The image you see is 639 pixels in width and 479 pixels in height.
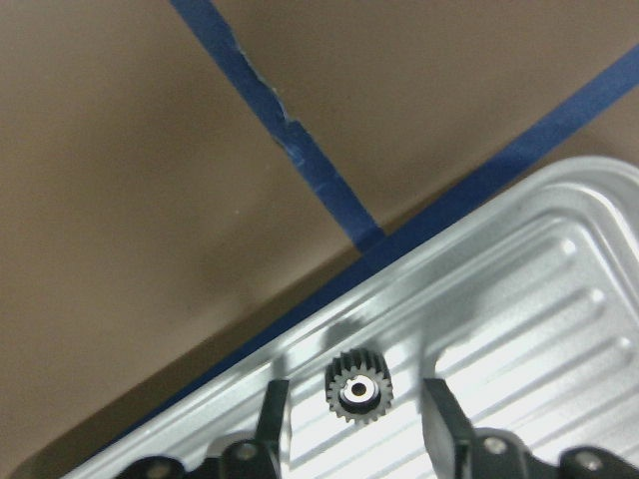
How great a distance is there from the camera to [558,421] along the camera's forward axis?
0.16 metres

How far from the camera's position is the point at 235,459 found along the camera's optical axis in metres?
0.11

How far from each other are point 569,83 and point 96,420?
192 mm

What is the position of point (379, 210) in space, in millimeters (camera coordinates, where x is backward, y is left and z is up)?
(-148, -19, 9)

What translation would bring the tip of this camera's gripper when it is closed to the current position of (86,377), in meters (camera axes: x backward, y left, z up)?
(-0.002, 0.094, 0.009)

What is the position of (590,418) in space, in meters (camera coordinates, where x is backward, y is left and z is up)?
(-0.157, -0.091, -0.061)

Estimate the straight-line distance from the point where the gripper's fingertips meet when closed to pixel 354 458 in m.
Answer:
0.02

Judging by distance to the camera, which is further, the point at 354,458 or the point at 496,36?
the point at 354,458

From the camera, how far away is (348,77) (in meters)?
0.14

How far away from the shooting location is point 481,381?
156mm

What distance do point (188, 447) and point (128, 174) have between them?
3.77 inches

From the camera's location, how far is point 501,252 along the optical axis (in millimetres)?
148

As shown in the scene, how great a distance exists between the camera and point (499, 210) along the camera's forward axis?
0.448 feet

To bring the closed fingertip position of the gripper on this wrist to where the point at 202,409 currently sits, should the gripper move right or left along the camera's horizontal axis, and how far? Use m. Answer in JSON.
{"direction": "left", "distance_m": 0.052}

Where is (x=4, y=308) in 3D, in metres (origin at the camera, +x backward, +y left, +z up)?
(-0.158, 0.109, -0.024)

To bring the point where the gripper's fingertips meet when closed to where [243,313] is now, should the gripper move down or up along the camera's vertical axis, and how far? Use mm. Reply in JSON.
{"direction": "up", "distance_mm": 33}

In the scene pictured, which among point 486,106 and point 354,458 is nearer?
point 486,106

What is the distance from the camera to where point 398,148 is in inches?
5.71

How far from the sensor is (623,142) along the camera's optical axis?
14.3 cm

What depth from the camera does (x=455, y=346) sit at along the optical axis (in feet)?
0.51

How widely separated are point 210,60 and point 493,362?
0.13 meters

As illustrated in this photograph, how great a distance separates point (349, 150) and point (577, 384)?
0.11m

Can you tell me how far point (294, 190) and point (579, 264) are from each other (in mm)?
94
